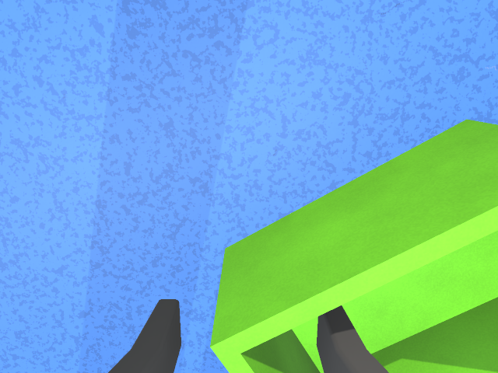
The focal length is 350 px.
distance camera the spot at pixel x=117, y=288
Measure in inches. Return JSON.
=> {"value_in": 6.3}
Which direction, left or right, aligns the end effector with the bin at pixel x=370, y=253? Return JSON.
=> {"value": "right"}
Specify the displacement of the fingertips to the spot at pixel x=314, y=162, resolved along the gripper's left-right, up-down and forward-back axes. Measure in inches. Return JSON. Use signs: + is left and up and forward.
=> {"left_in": -1.1, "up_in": 2.1, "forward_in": 1.2}
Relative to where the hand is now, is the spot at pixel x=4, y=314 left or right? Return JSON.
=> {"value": "left"}
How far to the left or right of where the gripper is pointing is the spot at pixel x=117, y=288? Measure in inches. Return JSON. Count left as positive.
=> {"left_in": 2.4}
